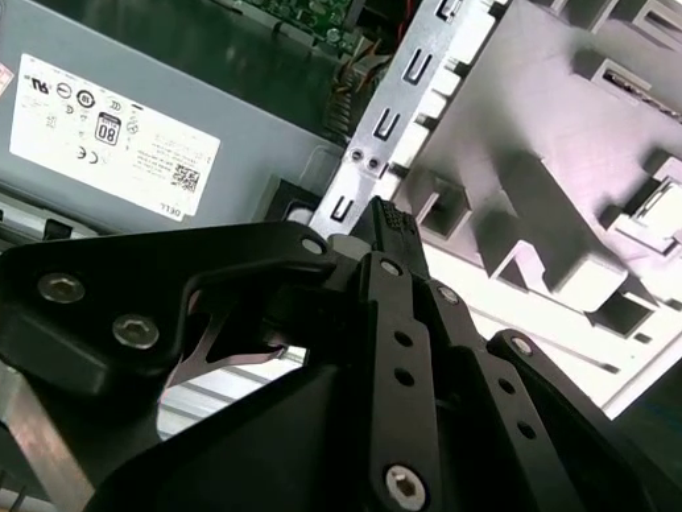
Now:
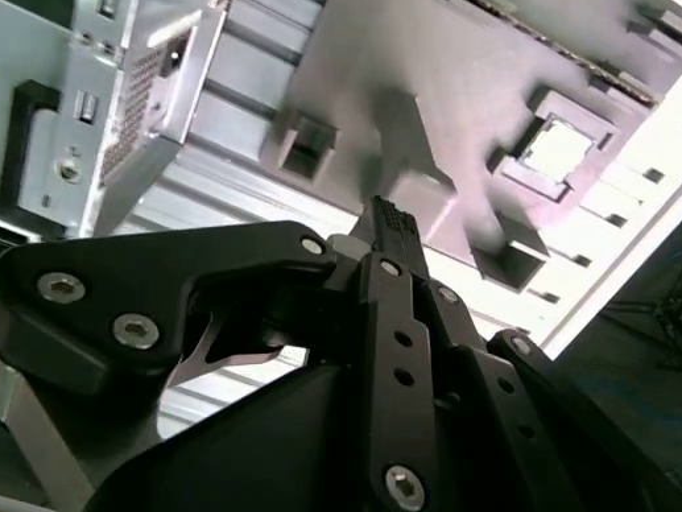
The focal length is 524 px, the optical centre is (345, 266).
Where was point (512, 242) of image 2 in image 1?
[626, 293]
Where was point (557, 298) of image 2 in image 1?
[649, 339]
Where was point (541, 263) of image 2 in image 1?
[650, 312]
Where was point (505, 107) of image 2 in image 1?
[622, 169]
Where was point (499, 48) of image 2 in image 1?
[623, 117]
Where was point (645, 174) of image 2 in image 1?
out of view
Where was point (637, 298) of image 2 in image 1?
hidden
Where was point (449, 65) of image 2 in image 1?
[575, 132]
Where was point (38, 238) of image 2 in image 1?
hidden
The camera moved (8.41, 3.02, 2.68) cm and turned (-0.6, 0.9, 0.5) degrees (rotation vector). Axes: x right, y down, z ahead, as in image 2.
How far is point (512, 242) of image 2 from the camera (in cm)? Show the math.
In image 1: (626, 293)
Lens distortion: small
Corrected for the turn = (626, 293) rotated by (0.6, -0.9, -0.5) degrees = (616, 285)
Shift in x = 616 - 512 = 104 px
Pixels from centre = 616 - 345 = 271 px
Depth = (focal length * move right - pixels from centre * move ahead) / shift = (524 * 8.41 - 271 * 2.68) / 104 = (4406.84 - 726.28) / 104 = 3680.56 / 104 = 35.4 cm
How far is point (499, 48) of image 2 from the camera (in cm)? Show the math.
In image 1: (623, 117)
Lens distortion: small
Corrected for the turn = (623, 117) rotated by (0.6, -0.9, -0.5) degrees = (612, 110)
Shift in x = 612 - 499 = 113 px
Pixels from centre = 612 - 345 = 267 px
Depth = (focal length * move right - pixels from centre * move ahead) / shift = (524 * 8.41 - 267 * 2.68) / 113 = (4406.84 - 715.56) / 113 = 3691.28 / 113 = 32.7 cm
